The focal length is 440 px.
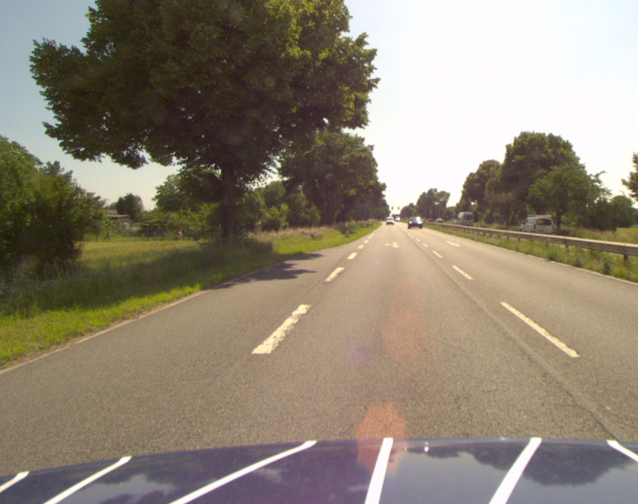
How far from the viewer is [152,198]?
256 feet

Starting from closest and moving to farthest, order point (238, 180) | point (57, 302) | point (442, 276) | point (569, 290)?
point (569, 290)
point (57, 302)
point (442, 276)
point (238, 180)

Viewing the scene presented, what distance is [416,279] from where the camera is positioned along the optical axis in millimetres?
11378

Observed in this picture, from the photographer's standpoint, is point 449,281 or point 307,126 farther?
point 307,126

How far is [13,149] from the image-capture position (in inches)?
2088

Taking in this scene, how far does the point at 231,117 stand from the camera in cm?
1842

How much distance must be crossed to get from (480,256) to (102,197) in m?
45.1

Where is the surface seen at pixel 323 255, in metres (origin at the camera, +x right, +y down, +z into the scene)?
(0.38, 0.12, 19.86)

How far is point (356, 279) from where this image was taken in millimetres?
11945

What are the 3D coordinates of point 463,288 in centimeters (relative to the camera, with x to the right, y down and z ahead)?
(336, 83, 962)

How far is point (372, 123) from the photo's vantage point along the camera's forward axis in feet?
72.4

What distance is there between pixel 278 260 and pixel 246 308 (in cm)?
839

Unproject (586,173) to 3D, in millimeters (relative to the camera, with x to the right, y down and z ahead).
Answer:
(30120, -8657, 44181)

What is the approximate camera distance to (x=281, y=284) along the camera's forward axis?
11.7 m

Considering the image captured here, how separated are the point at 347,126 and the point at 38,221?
13754mm

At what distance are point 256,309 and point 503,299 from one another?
4787 millimetres

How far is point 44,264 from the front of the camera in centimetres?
1957

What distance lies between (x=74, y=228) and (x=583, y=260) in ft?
67.9

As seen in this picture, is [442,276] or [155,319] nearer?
[155,319]

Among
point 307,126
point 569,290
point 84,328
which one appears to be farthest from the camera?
point 307,126

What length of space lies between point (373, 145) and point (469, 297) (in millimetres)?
39916

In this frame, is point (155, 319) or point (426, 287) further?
point (426, 287)

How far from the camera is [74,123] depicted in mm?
16940
